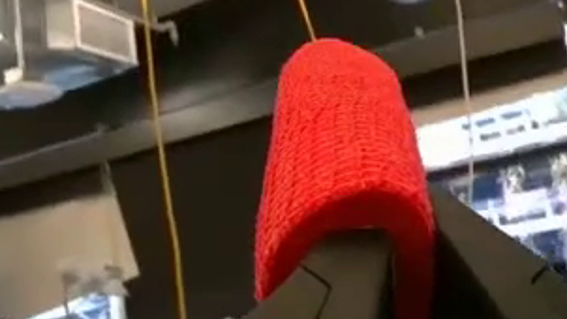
Q1. Please tell me the depth of the surface at <74, 14> as seen from the camera. (in feet) A rough figure will do. Answer in JSON.
A1. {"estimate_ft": 12}

Q2. Which is the more faraway one, the surface at <524, 121> or the surface at <337, 207>? Answer in JSON.
A2. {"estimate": "surface at <524, 121>"}

Q3. Is it the case that the surface at <564, 96> lies farther from the camera than the surface at <256, 160>? Answer in JSON.
A3. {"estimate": false}

Q4. For this photo, is the surface at <532, 156> or the surface at <181, 177> closer to the camera? Answer in JSON.
A4. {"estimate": "surface at <532, 156>"}

